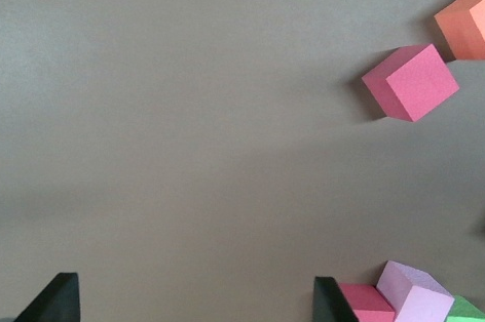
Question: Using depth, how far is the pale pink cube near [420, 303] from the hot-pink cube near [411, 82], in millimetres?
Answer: 262 mm

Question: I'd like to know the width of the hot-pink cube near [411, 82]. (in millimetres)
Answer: 79 mm

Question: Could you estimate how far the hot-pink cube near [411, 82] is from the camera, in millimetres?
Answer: 414 mm

